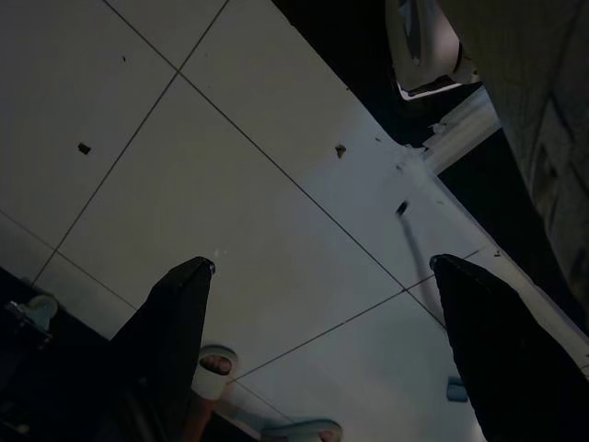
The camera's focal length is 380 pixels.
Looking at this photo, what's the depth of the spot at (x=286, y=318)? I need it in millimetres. It's about 809 millimetres away.
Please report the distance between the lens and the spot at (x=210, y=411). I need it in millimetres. 955 millimetres.
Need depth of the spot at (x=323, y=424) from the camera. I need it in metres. Roughly 0.940 metres from the viewpoint.
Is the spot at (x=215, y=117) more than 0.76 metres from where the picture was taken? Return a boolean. False
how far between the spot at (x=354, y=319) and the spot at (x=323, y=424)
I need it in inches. Just about 14.0 inches.
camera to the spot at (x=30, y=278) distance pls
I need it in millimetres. Depth: 934 millimetres.
